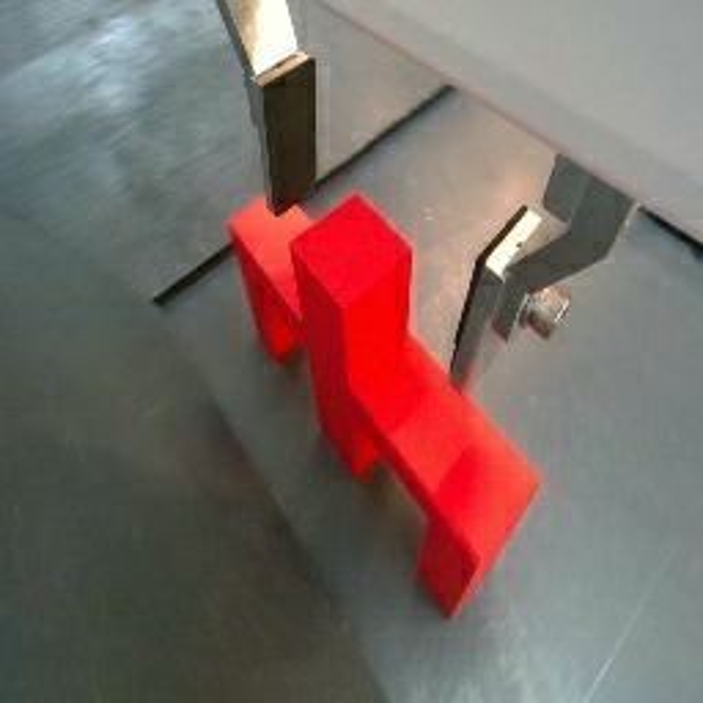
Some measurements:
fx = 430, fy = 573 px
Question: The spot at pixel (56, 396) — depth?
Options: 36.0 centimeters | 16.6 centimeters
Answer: 16.6 centimeters

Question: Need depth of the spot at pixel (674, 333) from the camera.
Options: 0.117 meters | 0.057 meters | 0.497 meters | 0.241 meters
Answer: 0.241 meters

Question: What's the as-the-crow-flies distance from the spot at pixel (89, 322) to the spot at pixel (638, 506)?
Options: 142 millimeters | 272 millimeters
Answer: 272 millimeters

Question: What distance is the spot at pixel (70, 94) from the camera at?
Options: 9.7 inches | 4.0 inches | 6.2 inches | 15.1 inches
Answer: 9.7 inches

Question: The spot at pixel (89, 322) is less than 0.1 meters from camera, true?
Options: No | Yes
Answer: No

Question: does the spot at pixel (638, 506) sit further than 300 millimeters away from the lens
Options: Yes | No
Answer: No

